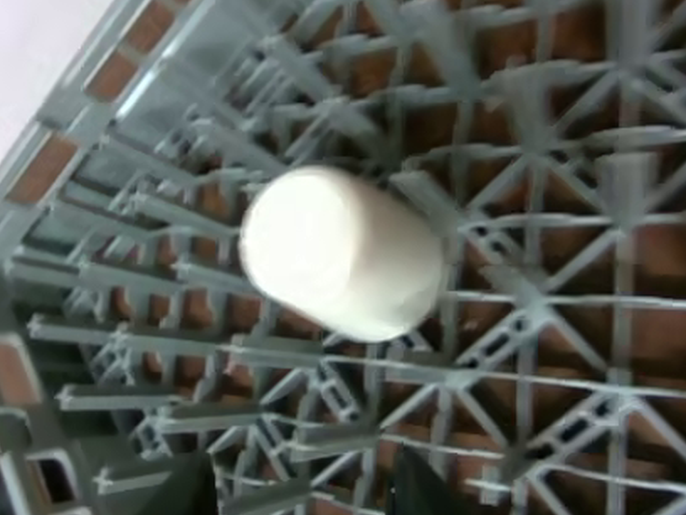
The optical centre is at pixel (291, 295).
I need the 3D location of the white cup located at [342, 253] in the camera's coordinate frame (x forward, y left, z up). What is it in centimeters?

[21.0, -2.0, 1.6]

